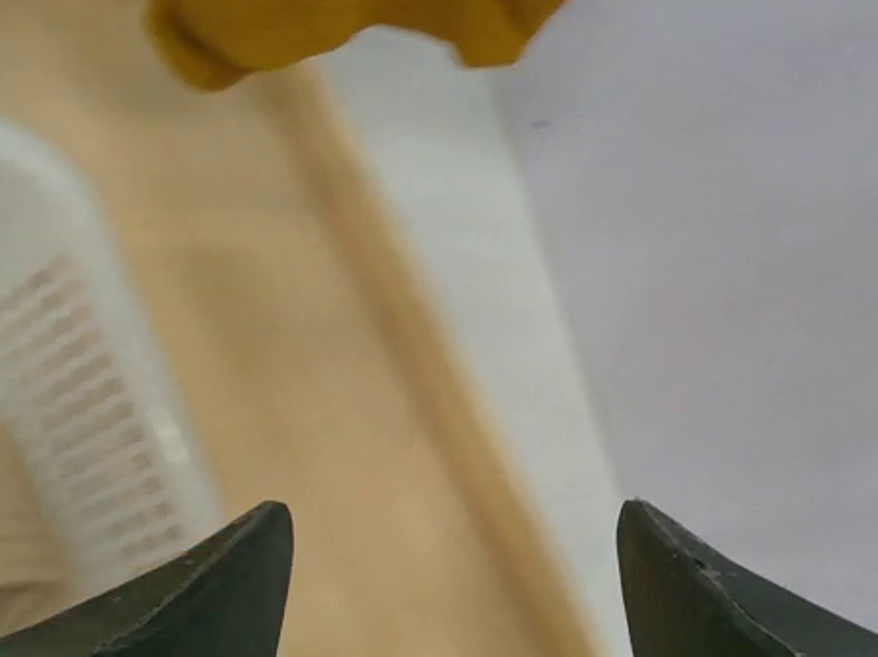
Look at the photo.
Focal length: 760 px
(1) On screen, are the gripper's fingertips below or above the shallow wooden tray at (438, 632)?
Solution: above
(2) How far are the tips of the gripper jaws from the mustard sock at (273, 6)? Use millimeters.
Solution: 253 millimeters
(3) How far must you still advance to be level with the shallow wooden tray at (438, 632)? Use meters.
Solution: 0.125 meters
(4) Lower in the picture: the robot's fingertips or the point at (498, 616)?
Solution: the point at (498, 616)
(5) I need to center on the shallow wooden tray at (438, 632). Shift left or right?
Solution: left
